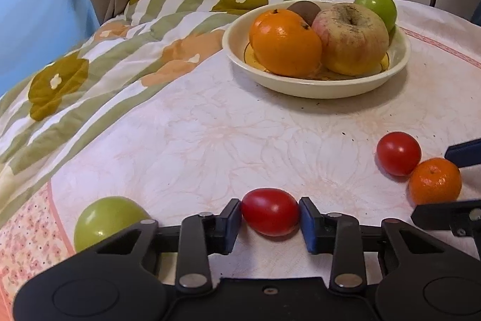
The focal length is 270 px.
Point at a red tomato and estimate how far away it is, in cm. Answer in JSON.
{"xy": [271, 211], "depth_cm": 13.6}
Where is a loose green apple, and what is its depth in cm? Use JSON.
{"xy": [108, 223], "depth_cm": 11.7}
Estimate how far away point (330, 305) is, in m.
0.05
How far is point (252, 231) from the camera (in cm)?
15.9
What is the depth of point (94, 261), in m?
0.06
